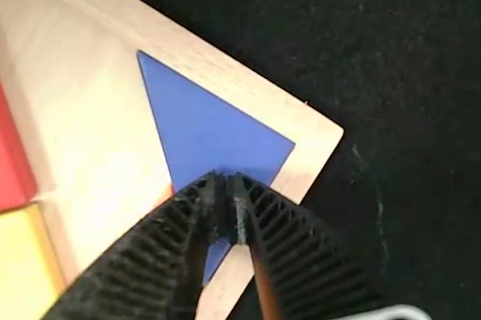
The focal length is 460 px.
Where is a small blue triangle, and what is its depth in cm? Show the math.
Location: (206, 136)
Edges: (170, 175), (217, 97)
Size in the image = √((217 - 170)² + (175 - 97)²) = 91 px
True size ≈ 2.6 cm
Distance from the camera = focal length · true size / size in the image = 460 · 2.6 / 91 = 13.1 cm
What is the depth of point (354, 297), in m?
0.087
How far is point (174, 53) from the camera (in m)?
0.126
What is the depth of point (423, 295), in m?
0.148
